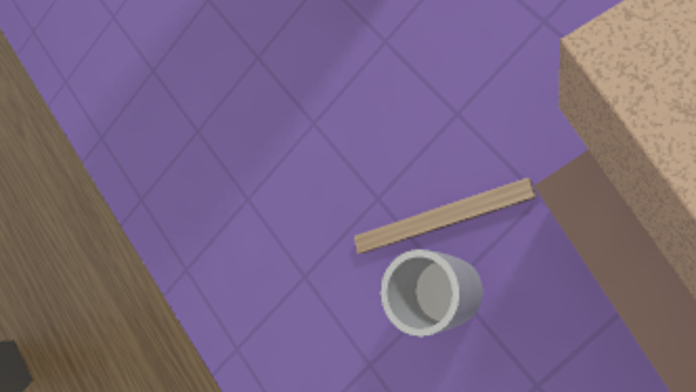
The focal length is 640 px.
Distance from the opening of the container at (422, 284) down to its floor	0.03 metres
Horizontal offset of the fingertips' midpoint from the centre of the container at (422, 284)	0.06 metres
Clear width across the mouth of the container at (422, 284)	0.03 metres
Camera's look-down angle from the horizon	59°
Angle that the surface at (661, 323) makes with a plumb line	90°
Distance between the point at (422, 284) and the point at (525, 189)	0.06 metres
